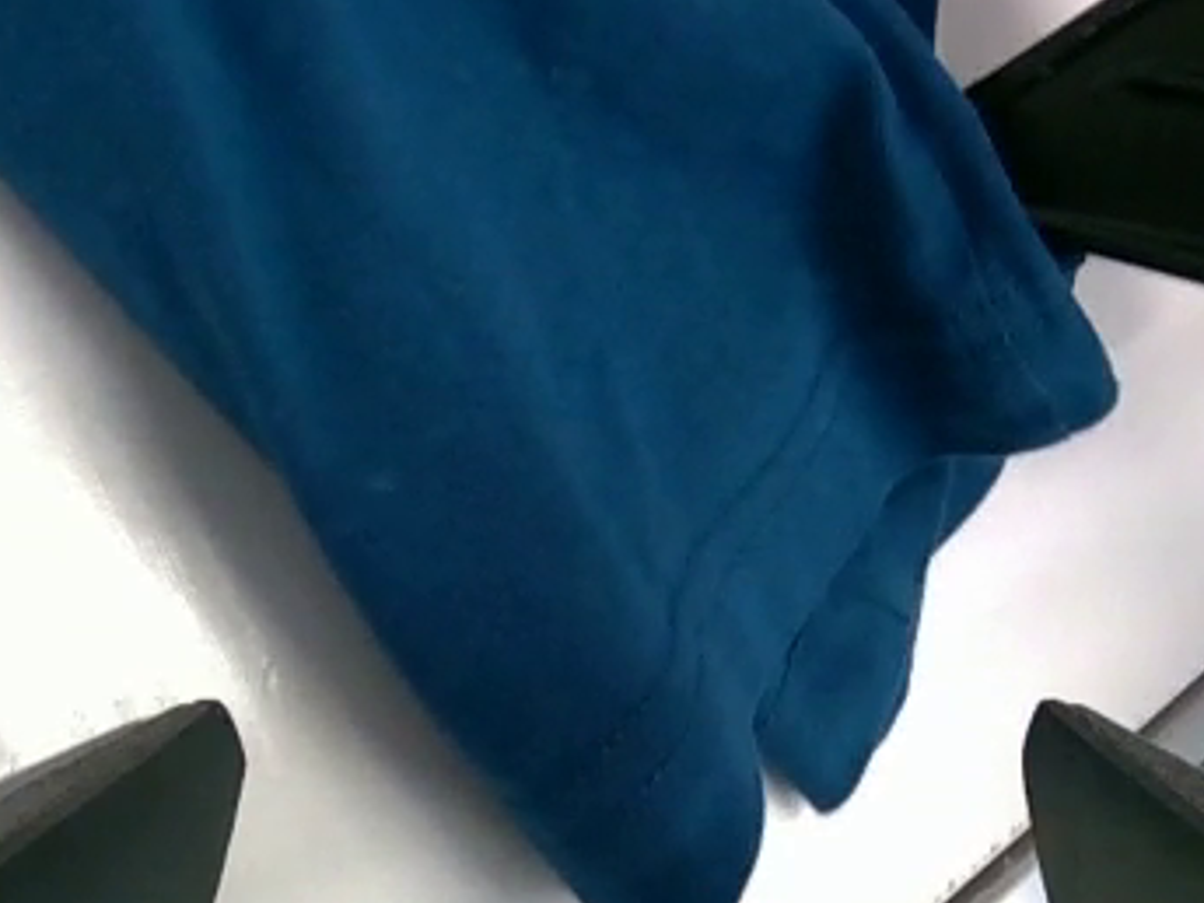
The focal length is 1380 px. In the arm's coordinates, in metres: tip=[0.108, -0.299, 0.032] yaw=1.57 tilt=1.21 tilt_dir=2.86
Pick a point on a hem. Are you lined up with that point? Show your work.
Hem: pixel (680, 876)
Spot straight below the gripper: (560, 747)
Offset right in the image ≈ 0.017 m
Offset up in the image ≈ -0.014 m
Image right, in the arm's axes = (cos(yaw), sin(yaw)) = (cos(1.57), sin(1.57)) = (0.001, 1.000)
Image up, in the arm's axes = (-sin(yaw), cos(yaw)) = (-1.000, 0.001)
Move = offset right * image right + offset up * image up = 0.017 * (0.001, 1.000) + (-0.014) * (-1.000, 0.001) = (0.014, 0.017) m
New position = tip + move = (0.108, -0.299) + (0.014, 0.017) = (0.122, -0.282) m
Length of the move = sqrt(0.014^2 + 0.017^2) = 0.022 m
Lined up (within 0.02 m)? 0.022 >= 0.02, so no
